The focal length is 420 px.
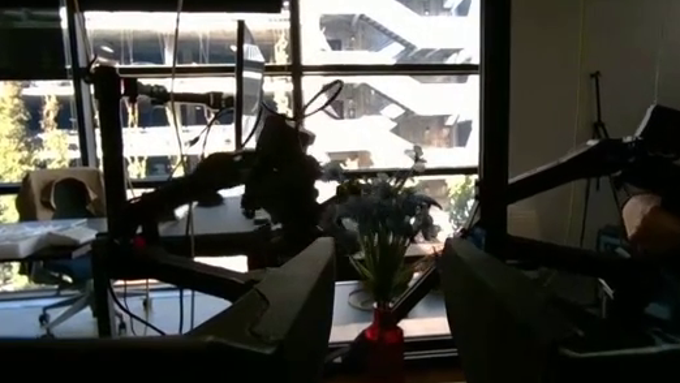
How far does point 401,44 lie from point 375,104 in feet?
1.681

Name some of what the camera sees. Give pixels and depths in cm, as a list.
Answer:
- small red vase [386,354]: 63.3 cm

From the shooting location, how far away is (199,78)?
314.4 cm

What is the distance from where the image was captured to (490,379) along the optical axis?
7.6cm

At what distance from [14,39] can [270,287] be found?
3.754 metres

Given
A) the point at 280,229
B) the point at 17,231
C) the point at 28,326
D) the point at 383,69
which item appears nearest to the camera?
the point at 280,229

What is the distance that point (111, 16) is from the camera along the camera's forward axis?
9.769 feet

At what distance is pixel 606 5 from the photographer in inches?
118.40

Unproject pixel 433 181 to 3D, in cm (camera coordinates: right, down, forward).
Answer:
(77.4, -8.2, 346.9)

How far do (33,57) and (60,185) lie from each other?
93.3cm

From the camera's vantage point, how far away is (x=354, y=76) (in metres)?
3.324

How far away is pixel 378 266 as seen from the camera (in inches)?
21.95

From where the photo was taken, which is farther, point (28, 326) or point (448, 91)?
point (448, 91)

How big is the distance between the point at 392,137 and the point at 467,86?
0.742 meters

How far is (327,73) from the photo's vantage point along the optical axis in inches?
129.23

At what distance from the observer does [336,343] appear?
2.333ft

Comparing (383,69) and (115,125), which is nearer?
(115,125)

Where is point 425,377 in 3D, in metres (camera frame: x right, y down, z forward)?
(0.130, 0.282, 0.641)
